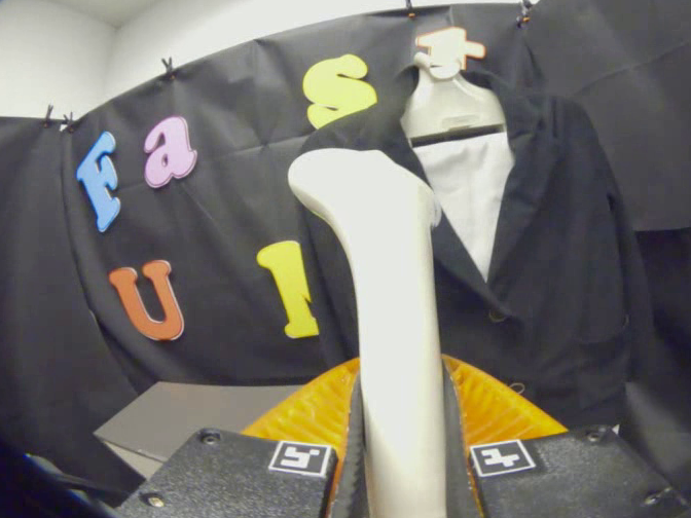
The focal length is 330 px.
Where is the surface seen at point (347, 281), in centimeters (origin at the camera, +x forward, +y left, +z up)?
(36.6, -0.1, -2.8)

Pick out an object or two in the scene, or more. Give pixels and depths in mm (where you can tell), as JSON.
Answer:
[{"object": "white garment steamer", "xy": [389, 301], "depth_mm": 126}, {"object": "pale hanger form", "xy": [450, 107]}, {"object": "dark jacket", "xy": [554, 261], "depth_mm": 321}]

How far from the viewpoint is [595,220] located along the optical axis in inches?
12.02

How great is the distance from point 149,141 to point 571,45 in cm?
123.3

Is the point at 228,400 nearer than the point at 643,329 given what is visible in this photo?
No

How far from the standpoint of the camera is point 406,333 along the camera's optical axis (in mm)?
120

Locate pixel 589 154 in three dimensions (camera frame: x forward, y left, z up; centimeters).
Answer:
(30.4, -29.5, 14.2)

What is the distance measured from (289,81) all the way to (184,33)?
0.54m

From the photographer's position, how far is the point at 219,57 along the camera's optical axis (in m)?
0.77

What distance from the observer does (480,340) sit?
0.34 metres

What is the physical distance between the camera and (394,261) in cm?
13.2

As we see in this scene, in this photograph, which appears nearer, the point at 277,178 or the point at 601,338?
the point at 601,338

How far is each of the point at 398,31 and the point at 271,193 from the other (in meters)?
0.64

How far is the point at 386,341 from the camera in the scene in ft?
0.40

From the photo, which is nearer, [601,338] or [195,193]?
[601,338]

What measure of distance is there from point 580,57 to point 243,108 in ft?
2.95

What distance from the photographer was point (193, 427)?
495 mm

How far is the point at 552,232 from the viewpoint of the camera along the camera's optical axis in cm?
32.0
